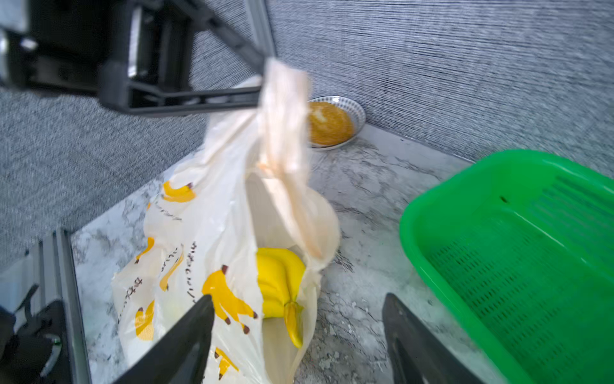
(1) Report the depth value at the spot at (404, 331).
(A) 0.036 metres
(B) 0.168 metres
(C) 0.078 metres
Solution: (C) 0.078 metres
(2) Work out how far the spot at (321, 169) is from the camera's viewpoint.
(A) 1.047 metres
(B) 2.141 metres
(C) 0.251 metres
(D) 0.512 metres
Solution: (D) 0.512 metres
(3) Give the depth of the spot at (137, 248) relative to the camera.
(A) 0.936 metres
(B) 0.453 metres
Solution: (B) 0.453 metres
